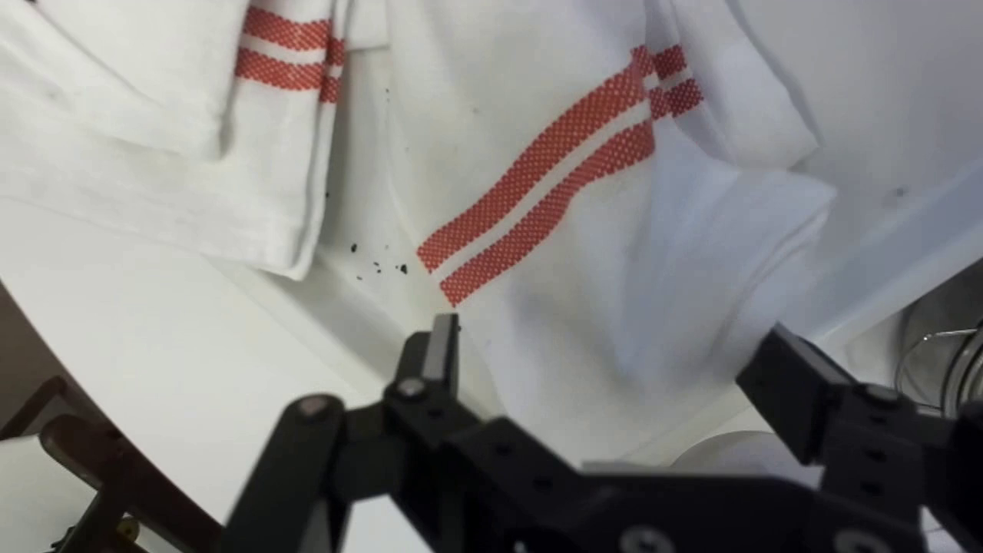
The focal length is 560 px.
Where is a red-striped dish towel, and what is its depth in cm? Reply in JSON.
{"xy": [612, 252], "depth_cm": 16.3}
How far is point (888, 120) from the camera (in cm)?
21.4
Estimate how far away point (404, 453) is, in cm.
11.1
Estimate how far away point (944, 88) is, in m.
0.209
